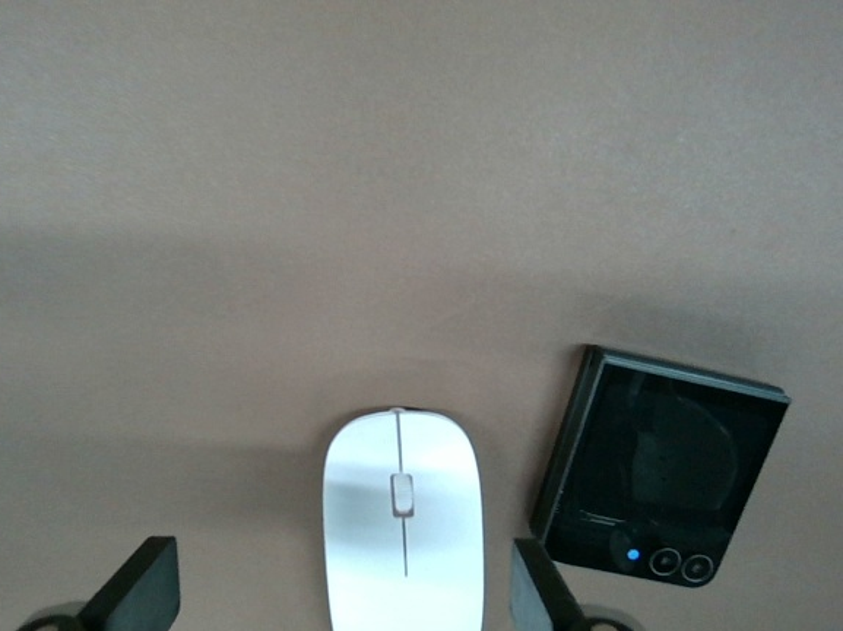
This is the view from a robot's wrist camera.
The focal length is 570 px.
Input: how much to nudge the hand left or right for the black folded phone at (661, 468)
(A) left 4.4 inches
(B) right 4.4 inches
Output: B
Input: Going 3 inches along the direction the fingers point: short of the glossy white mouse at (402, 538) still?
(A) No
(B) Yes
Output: A
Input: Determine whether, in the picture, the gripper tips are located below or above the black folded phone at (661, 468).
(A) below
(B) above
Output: A
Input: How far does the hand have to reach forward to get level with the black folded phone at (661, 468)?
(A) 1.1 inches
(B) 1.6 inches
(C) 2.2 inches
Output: B
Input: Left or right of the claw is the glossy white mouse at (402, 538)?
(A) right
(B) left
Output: A
